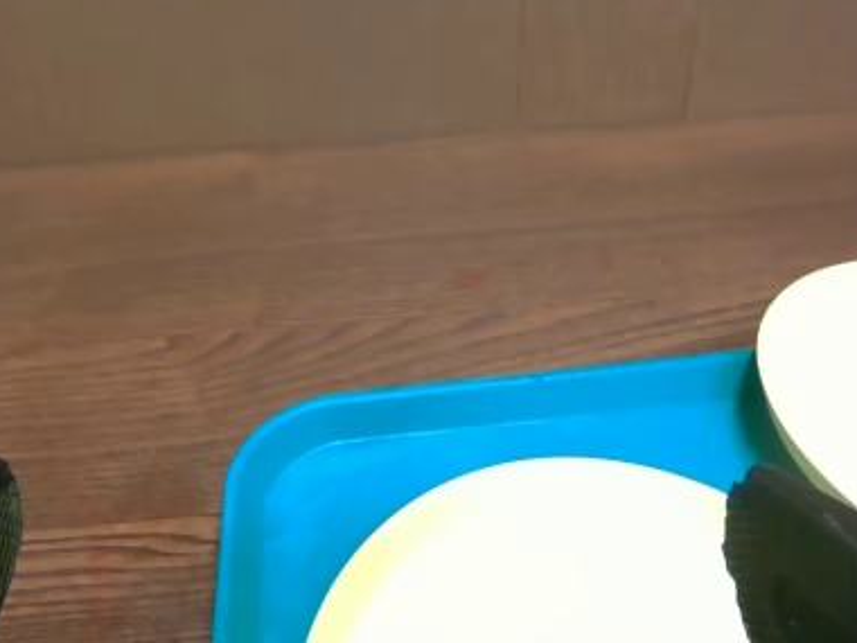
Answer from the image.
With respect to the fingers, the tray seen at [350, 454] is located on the left.
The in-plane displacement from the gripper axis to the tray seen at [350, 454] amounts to 0.4 in to the left and 6.0 in down.
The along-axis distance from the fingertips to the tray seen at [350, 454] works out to 6.9 in.
